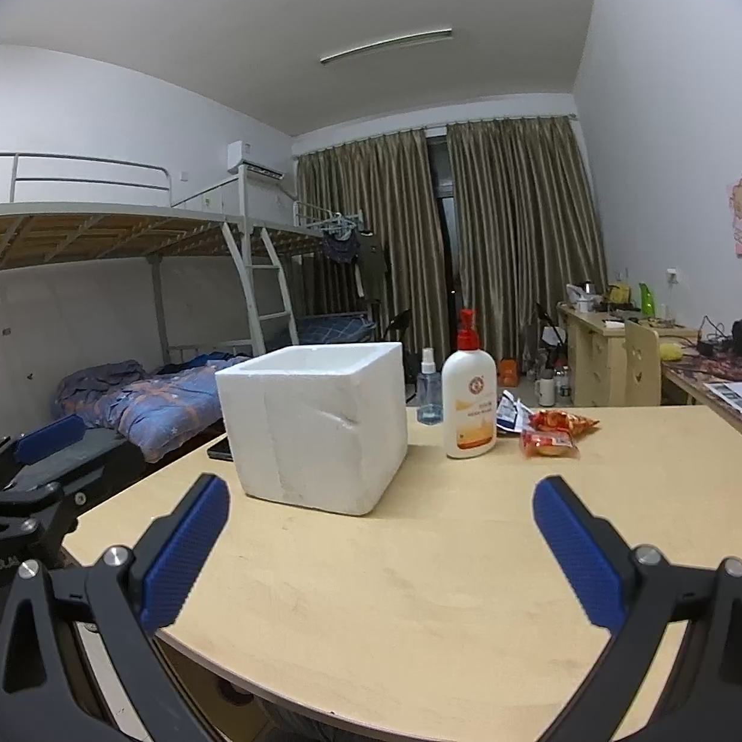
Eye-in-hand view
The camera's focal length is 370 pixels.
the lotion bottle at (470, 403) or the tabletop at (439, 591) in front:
The tabletop
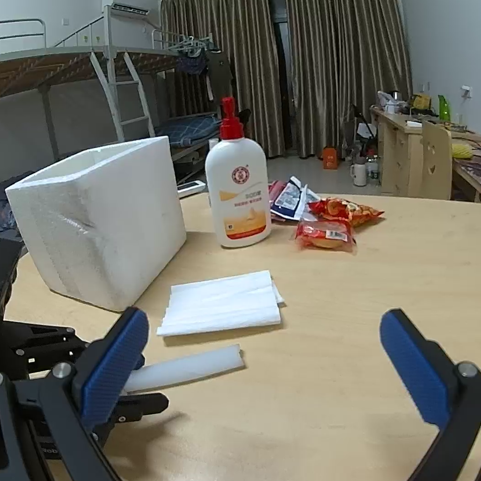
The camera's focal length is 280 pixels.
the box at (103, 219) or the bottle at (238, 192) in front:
The box
